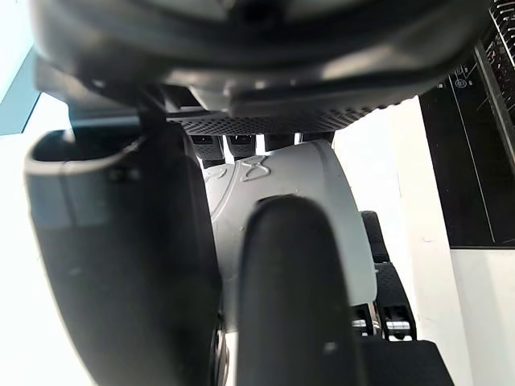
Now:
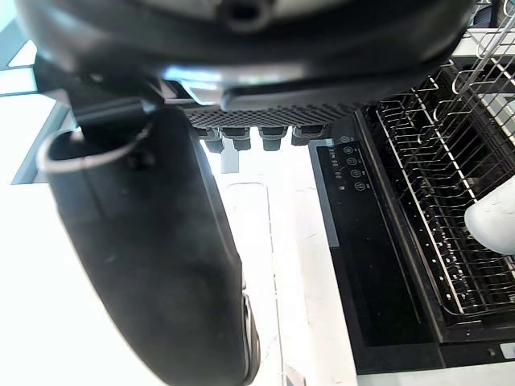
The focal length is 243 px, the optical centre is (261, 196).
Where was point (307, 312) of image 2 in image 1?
[406, 187]
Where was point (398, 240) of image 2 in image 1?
[499, 137]
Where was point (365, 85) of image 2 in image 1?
on the gripper
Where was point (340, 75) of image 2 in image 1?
on the gripper
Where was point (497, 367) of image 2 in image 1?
out of view
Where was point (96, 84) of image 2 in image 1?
on the gripper
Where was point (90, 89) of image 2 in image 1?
on the gripper
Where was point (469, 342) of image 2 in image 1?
out of view
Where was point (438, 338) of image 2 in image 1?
out of view
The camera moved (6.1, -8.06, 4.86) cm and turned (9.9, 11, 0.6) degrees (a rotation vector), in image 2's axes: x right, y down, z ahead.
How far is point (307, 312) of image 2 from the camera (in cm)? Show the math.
Same point in image 1: (406, 187)
Lens distortion: small
With the camera's turn undone = (406, 187) rotated by (-9.9, -11, -0.6) degrees = (349, 227)
Parallax in y = 227 - 312 = -85 px
Pixels from centre = 227 - 196 = 31 px
Depth = (focal length * move down - pixels from centre * move ahead) / parallax = (243 * (-8.06) - 31 * 4.86) / (-85) = (-1958.58 - 150.66) / (-85) = -2109.24 / (-85) = 24.8 cm
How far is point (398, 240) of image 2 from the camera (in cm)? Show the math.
Same point in image 1: (499, 137)
Lens distortion: small
With the camera's turn undone = (499, 137) rotated by (-9.9, -11, -0.6) degrees = (417, 184)
Parallax in y = 184 - 240 = -56 px
Pixels from centre = 184 - 196 = -12 px
Depth = (focal length * move down - pixels from centre * move ahead) / parallax = (243 * (-8.06) - (-12) * 4.86) / (-56) = (-1958.58 - (-58.32)) / (-56) = -1900.26 / (-56) = 33.9 cm
